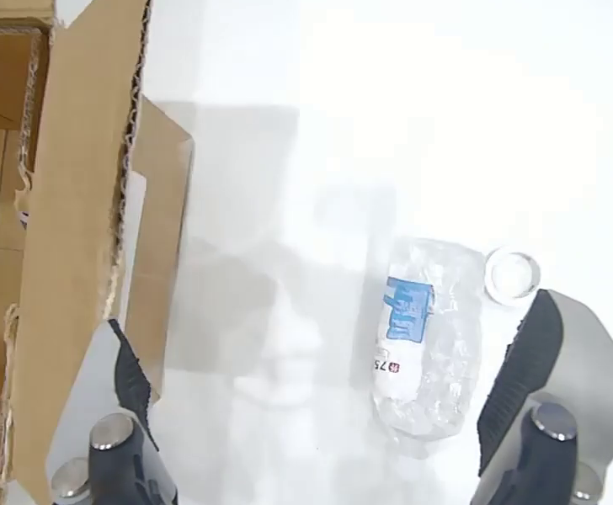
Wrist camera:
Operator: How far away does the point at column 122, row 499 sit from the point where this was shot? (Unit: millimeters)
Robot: 70 mm.
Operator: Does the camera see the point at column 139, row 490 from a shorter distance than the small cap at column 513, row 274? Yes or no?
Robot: Yes.
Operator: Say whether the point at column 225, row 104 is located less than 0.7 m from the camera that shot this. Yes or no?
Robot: Yes.
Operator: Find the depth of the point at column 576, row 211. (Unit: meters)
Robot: 0.31 m.
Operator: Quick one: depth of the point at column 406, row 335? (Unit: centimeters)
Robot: 28 cm.
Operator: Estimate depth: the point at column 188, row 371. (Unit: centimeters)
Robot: 36 cm.
